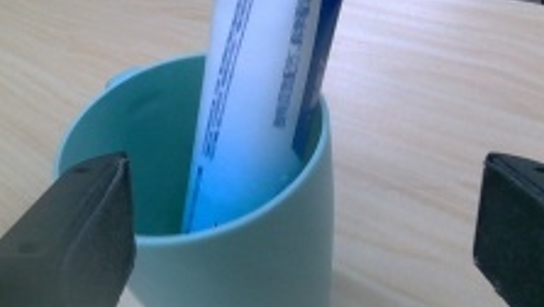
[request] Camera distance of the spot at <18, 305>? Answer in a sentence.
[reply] The distance from the camera to the spot at <18, 305> is 66 millimeters.
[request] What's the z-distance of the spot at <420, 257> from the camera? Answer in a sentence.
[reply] The distance between the camera and the spot at <420, 257> comes out to 236 millimeters.
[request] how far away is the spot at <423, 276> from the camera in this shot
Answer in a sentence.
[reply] From the lens, the spot at <423, 276> is about 229 millimeters away.
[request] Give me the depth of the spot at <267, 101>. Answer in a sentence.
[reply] The spot at <267, 101> has a depth from the camera of 153 millimeters.
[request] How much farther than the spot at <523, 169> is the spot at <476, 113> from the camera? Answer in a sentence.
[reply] Relative to the spot at <523, 169>, the spot at <476, 113> is further back by 205 millimeters.
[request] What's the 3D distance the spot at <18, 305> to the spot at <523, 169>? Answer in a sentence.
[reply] The real-world distance between the spot at <18, 305> and the spot at <523, 169> is approximately 80 millimeters.
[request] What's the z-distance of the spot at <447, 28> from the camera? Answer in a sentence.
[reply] In camera coordinates, the spot at <447, 28> has a depth of 360 millimeters.
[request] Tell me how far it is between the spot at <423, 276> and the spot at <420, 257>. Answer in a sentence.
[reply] The distance separating the spot at <423, 276> and the spot at <420, 257> is roughly 10 millimeters.
